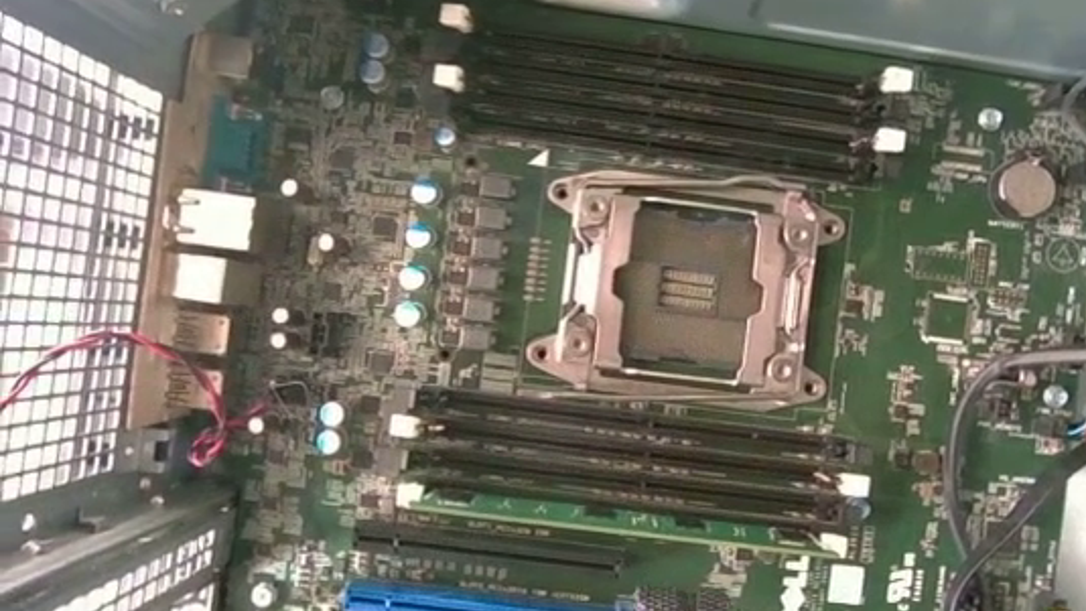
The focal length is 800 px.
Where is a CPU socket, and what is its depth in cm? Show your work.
Location: (687, 279)
Opposite edges: (567, 274), (811, 300)
Size in pixels = √((811 − 567)² + (300 − 274)²) = 245 px
Actual size ≈ 8.4 cm
Depth = focal length × actual size / size in pixels = 800 × 8.4 / 245 = 27.4 cm
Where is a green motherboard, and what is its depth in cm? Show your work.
Location: (561, 143)
Opposite edges: (230, 385), (957, 390)
Size in pixels = √((957 − 230)² + (390 − 385)²) = 727 px
Actual size ≈ 25.1 cm
Depth = focal length × actual size / size in pixels = 800 × 25.1 / 727 = 27.6 cm
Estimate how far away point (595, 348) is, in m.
0.271
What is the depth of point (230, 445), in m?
0.271
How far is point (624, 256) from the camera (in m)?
0.270
